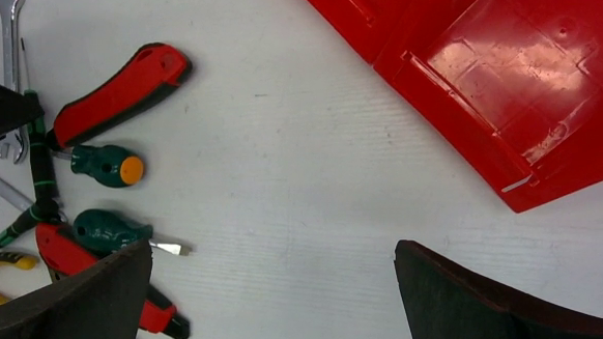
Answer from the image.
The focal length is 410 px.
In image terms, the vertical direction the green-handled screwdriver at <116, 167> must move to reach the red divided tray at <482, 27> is up.
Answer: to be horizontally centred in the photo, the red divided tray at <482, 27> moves left.
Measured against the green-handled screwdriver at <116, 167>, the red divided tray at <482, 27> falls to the right in the image.
